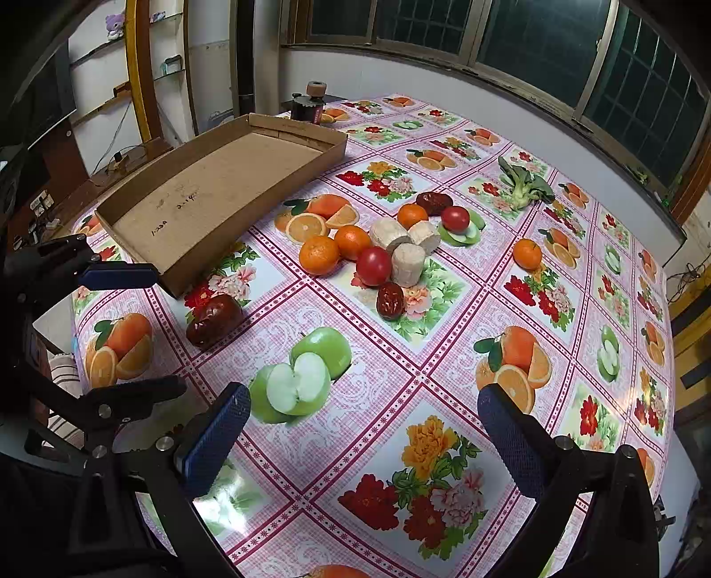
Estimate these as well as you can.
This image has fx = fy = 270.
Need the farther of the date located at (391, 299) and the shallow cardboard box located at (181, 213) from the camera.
Measured from the camera, the farther of the date located at (391, 299) and the shallow cardboard box located at (181, 213) is the shallow cardboard box.

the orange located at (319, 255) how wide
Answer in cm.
The orange located at (319, 255) is approximately 3.5 cm in width.

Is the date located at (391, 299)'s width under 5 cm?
yes

